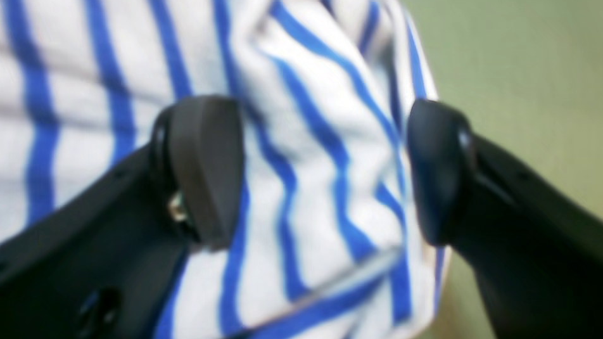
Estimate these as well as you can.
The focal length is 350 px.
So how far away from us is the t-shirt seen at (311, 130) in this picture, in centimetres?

~11.8 centimetres

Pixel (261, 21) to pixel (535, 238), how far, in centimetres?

~10.6 centimetres

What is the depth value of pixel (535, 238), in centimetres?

~6.0 centimetres

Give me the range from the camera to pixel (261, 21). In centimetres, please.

~12.2 centimetres

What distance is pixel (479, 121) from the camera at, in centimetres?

~12.9 centimetres

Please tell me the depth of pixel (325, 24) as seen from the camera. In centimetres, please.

~12.4 centimetres

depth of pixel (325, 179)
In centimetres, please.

~12.0 centimetres

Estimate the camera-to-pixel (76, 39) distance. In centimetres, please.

~11.5 centimetres

